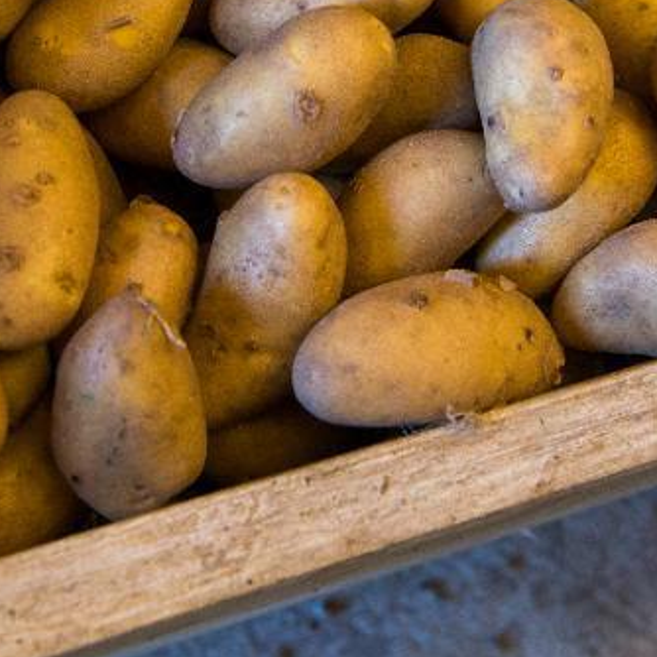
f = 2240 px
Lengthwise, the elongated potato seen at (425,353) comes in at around 8.3 centimeters.
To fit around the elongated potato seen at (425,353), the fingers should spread 4.6 centimeters.
